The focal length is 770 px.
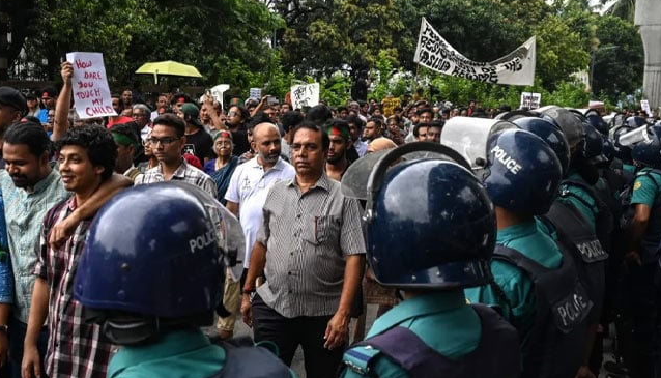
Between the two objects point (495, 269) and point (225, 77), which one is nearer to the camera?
point (495, 269)

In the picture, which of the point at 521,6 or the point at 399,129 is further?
the point at 521,6

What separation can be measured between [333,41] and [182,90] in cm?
1587

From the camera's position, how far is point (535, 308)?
8.41 ft

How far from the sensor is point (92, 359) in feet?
10.9

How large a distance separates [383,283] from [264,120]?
6.98 meters

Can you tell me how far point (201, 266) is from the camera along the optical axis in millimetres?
1761

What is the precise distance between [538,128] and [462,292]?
6.30 feet

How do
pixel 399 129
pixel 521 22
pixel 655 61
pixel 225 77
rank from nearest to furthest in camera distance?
pixel 399 129 < pixel 225 77 < pixel 655 61 < pixel 521 22

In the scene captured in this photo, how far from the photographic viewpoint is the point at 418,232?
6.59ft

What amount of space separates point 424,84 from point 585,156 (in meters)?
20.0

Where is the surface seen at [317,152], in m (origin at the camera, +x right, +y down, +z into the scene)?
(-0.08, -0.22, 4.60)

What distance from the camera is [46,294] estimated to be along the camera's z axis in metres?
3.66

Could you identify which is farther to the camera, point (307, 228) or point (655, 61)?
point (655, 61)

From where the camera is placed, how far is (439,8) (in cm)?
3531

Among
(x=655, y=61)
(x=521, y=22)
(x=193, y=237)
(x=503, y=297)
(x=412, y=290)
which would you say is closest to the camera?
(x=193, y=237)

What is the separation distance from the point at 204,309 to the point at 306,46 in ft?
104

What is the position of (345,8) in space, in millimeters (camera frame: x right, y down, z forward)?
(626, -7512, 32132)

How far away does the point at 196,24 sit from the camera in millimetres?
19506

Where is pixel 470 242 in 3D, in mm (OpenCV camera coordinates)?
(375, 144, 2065)

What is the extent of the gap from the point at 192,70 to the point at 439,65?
545cm

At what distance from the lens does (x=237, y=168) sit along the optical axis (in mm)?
6305

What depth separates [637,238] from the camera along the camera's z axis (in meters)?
5.98
